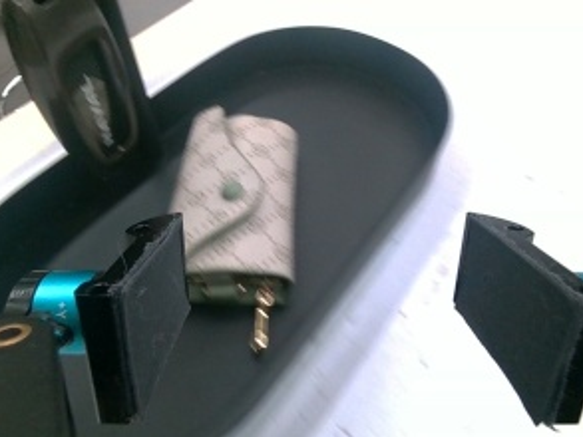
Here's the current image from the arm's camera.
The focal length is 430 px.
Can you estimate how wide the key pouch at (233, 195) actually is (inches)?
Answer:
2.3 in, roughly.
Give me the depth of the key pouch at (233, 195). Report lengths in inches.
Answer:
It's roughly 7.8 in from the lens.
